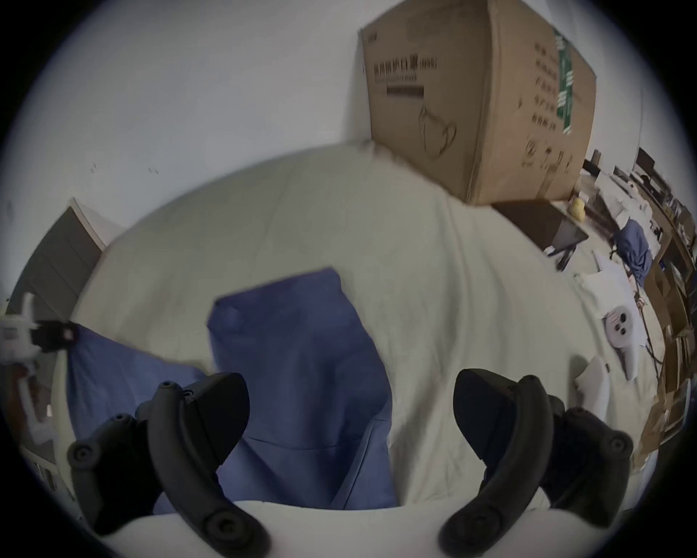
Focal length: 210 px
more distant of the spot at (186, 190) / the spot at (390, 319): The spot at (186, 190).
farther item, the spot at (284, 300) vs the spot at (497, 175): The spot at (497, 175).
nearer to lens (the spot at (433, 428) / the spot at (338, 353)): The spot at (433, 428).
